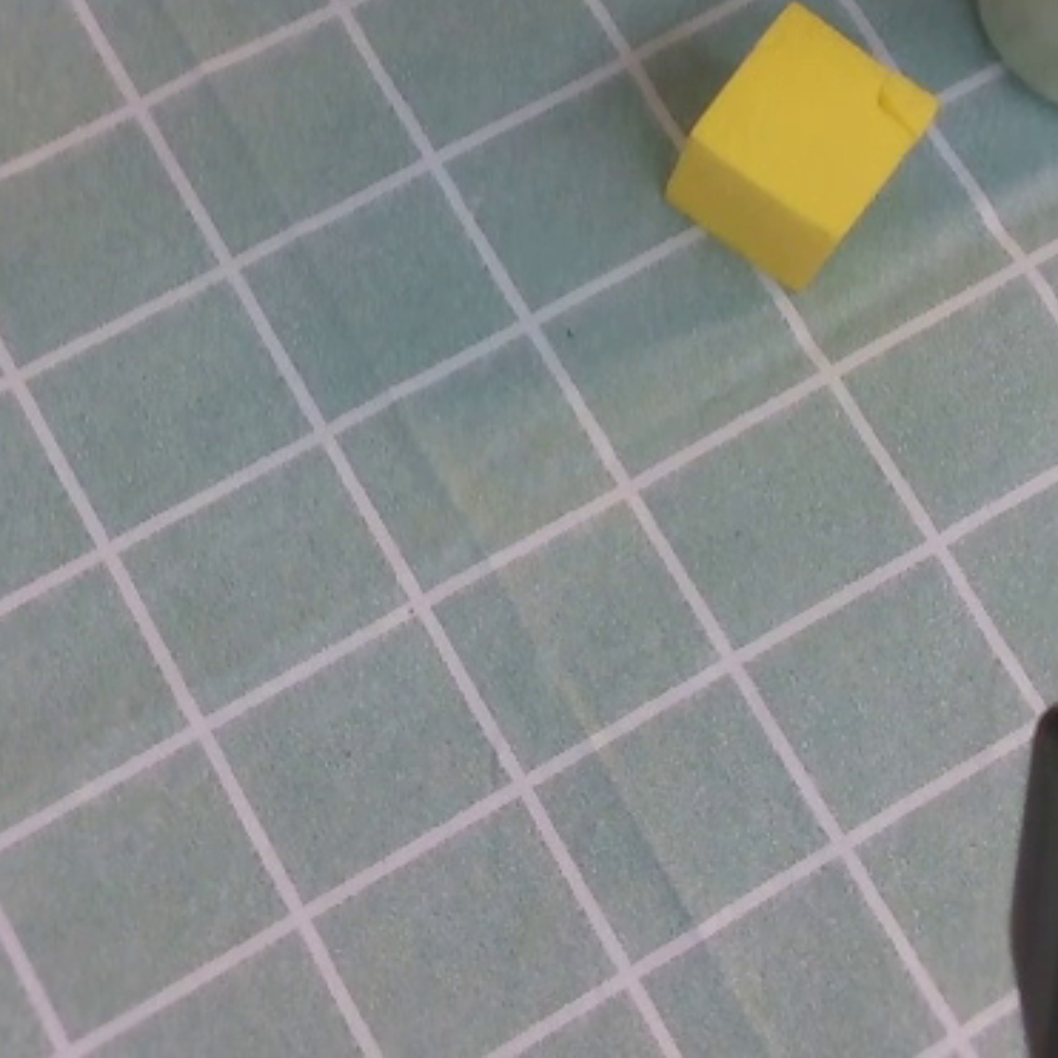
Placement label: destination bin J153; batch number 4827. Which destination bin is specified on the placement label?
Bin J153
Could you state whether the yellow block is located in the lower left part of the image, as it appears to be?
The yellow block is in the upper right part of the image, not the lower left.
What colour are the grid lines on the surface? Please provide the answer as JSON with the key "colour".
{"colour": "white"}
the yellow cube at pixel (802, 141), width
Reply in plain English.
To fit around the yellow cube at pixel (802, 141), the fingers should spread 0.035m.
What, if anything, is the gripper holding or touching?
No held object is visible.
